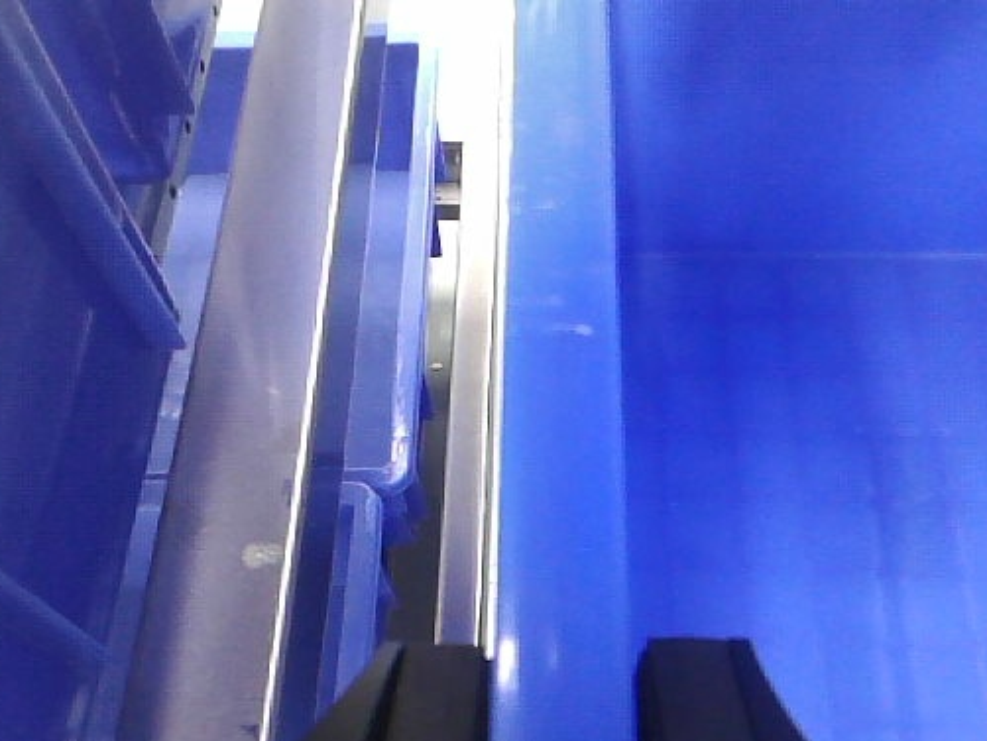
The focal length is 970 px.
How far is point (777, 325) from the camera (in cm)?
31.5
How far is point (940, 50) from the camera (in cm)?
24.4
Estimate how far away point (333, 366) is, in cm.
29.4
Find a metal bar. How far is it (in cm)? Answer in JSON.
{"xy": [203, 686], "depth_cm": 23.9}
